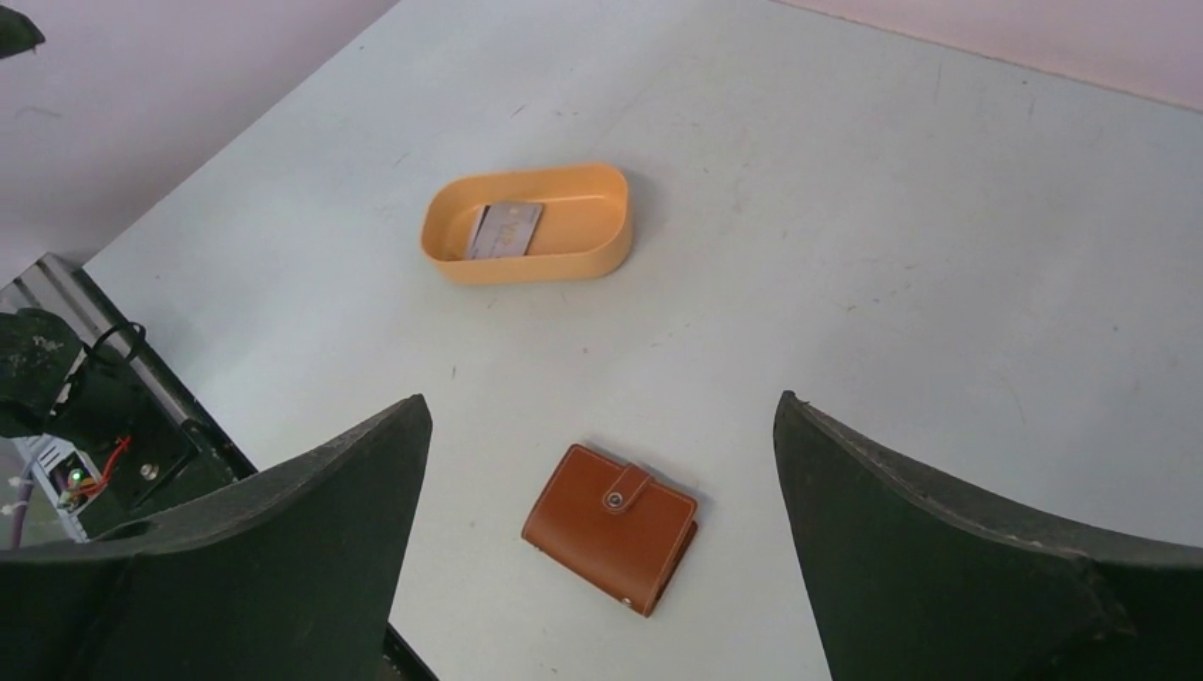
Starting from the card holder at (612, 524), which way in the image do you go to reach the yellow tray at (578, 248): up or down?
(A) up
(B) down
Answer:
(A)
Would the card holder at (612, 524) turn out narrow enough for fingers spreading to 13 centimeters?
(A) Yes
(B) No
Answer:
(A)
